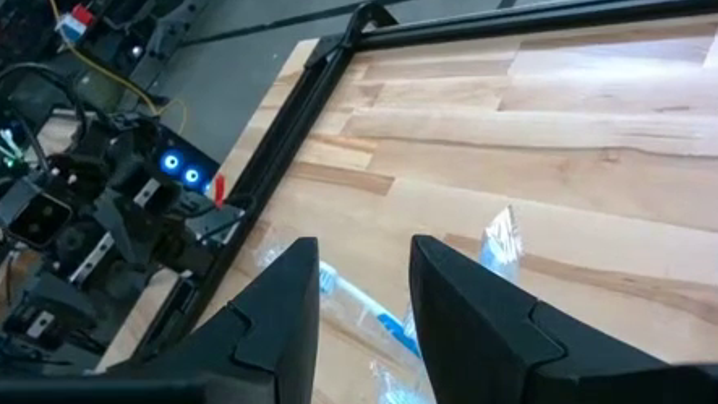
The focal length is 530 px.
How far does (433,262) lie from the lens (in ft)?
0.30

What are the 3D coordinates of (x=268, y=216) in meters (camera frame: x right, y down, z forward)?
(-0.120, 0.018, 0.688)

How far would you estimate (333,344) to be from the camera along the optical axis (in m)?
0.50

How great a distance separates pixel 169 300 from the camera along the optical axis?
70.0 cm

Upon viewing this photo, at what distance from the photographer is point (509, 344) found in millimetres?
66

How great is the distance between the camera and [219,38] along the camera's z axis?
413.0cm

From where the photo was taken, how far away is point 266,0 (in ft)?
12.73

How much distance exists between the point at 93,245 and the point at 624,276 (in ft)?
1.42

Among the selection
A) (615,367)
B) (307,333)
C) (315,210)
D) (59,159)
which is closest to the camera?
(615,367)

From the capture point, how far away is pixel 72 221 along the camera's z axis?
0.46 metres

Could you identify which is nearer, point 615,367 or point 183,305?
point 615,367

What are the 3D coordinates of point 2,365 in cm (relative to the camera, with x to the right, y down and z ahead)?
(-100.2, 46.0, 142.9)

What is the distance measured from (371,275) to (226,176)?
39.6 centimetres

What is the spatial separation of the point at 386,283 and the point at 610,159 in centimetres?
21.6

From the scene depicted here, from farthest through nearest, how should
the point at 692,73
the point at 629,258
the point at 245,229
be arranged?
the point at 245,229, the point at 692,73, the point at 629,258

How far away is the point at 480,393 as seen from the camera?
7.5 centimetres

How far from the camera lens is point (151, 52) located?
4.45 meters

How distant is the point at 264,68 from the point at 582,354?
3343mm

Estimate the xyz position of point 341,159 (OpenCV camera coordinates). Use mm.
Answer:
(-23, -52, 647)

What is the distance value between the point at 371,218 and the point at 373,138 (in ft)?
0.38

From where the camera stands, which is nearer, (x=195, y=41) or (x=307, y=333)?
(x=307, y=333)

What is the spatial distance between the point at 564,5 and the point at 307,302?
521mm

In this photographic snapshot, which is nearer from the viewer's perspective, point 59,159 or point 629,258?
point 629,258
